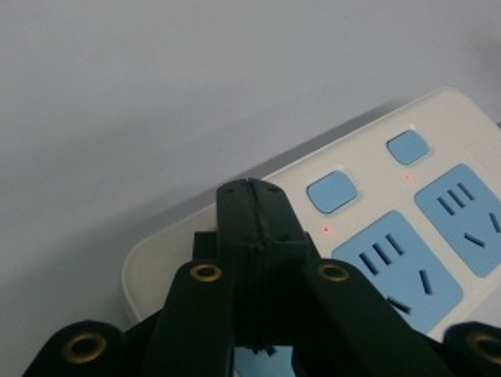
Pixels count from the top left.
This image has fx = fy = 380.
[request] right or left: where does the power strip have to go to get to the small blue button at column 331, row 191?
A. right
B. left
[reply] B
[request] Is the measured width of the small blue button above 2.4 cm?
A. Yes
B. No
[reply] B
